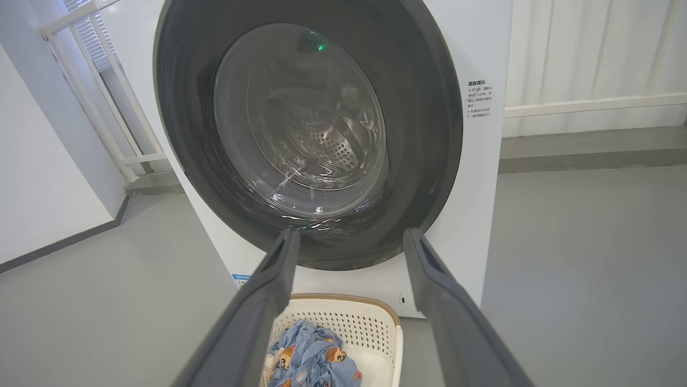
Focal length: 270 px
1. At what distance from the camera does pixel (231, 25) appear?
32.8 centimetres
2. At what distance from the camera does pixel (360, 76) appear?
34.3 centimetres
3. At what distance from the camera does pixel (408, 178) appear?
33.1 centimetres
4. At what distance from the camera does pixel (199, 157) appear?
44.7 centimetres
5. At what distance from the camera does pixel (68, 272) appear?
102.3 centimetres
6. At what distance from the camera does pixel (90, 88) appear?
136.5 centimetres
